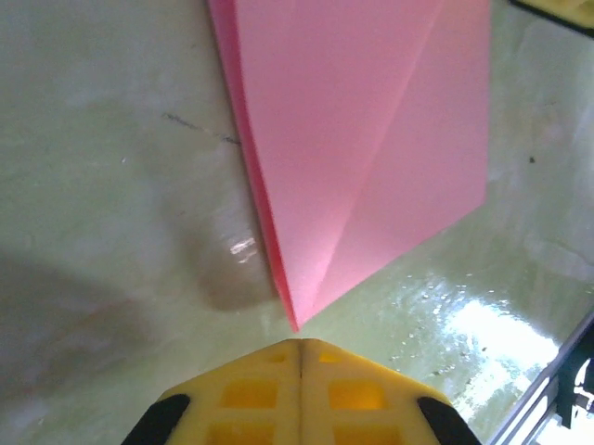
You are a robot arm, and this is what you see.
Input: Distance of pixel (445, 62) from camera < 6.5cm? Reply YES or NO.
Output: NO
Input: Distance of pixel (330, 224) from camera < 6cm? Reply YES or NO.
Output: NO
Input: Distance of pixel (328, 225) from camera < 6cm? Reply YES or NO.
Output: NO
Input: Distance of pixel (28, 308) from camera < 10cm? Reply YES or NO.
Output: YES
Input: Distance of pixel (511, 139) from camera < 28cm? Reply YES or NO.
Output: YES
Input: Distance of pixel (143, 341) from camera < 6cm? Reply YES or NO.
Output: NO
